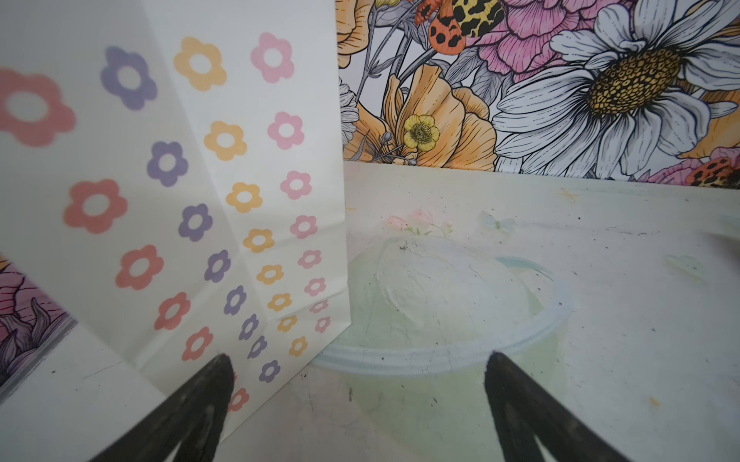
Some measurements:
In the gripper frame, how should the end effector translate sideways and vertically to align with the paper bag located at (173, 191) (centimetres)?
Go 6.1 centimetres to the left and 5.8 centimetres up.
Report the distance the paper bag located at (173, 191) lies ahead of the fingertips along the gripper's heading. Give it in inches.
Close to 0.8 inches.
